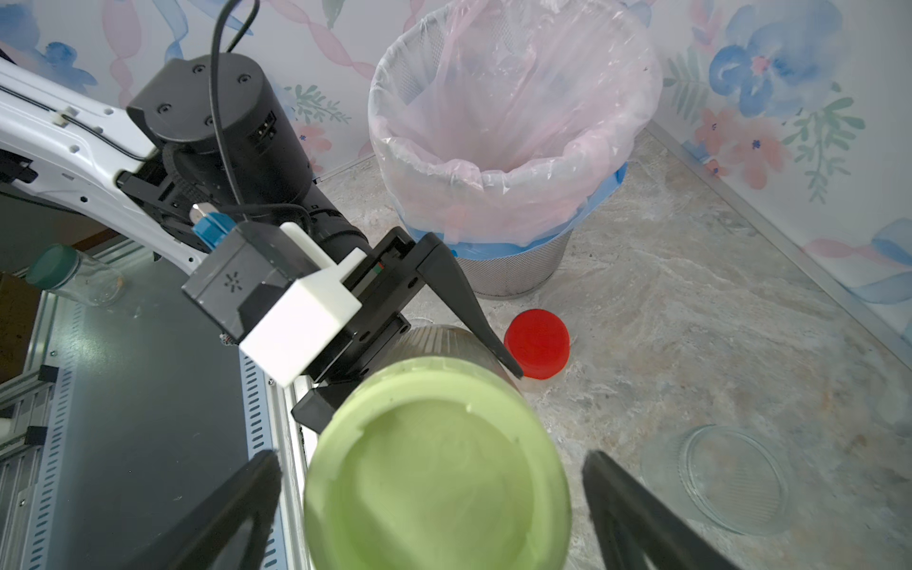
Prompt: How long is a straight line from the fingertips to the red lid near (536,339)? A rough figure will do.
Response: 28 cm

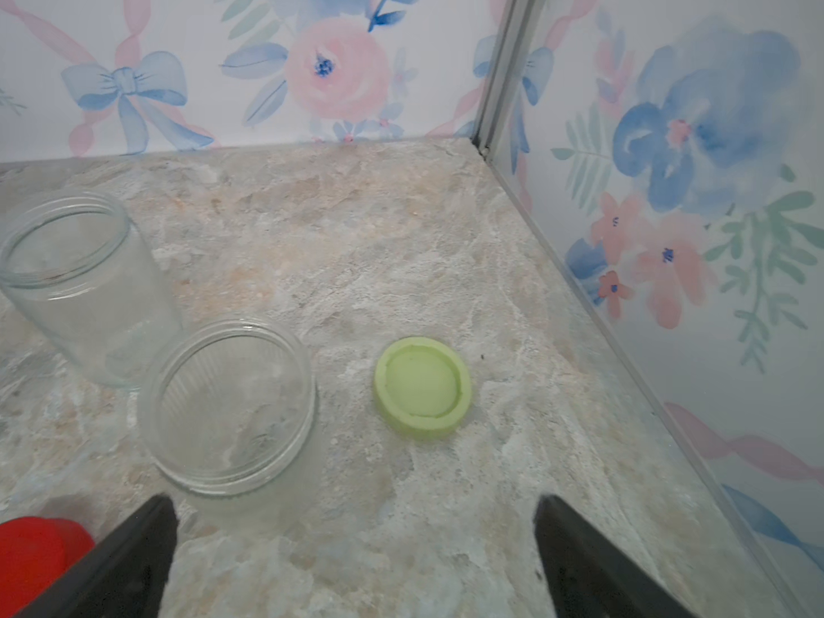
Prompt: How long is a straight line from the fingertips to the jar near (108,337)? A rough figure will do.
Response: 23 cm

